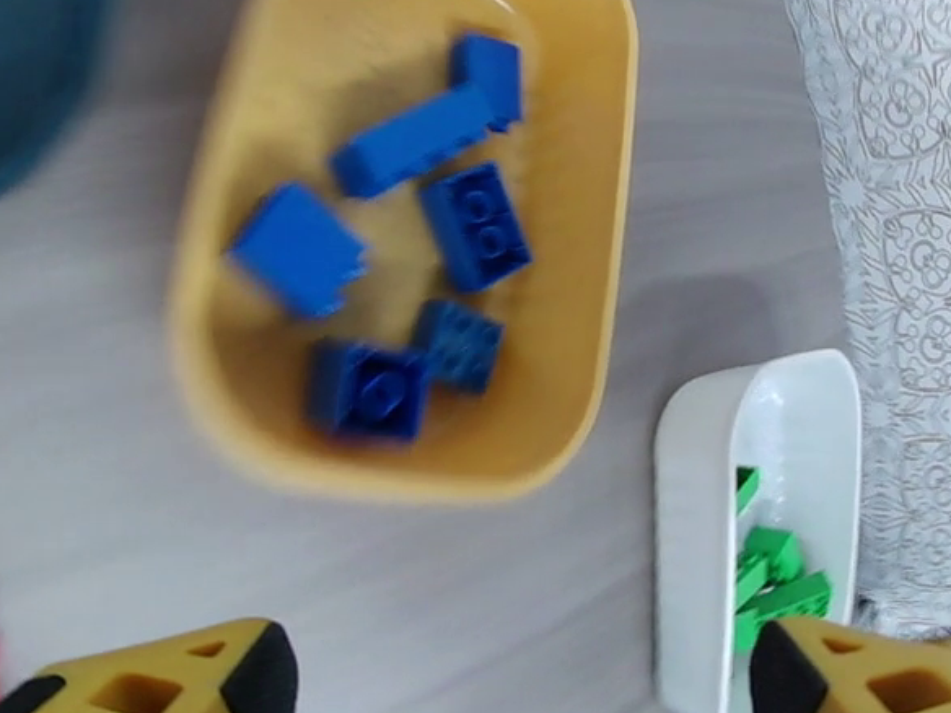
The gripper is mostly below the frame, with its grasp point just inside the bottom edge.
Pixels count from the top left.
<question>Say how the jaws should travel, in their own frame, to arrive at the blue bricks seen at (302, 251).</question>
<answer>6.9 cm left, then 0.8 cm up, then 16.1 cm forward</answer>
